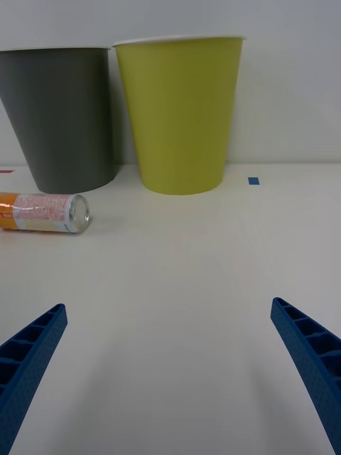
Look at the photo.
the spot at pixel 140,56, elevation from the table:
21.0 cm
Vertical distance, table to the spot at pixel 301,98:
13.1 cm
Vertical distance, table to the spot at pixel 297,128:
7.2 cm
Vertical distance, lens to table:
20.0 cm
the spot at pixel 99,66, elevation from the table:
20.2 cm
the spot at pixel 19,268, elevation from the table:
0.0 cm
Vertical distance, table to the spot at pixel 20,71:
20.0 cm
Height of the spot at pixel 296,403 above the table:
0.0 cm
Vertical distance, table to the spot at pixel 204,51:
21.2 cm
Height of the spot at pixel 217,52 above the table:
21.0 cm
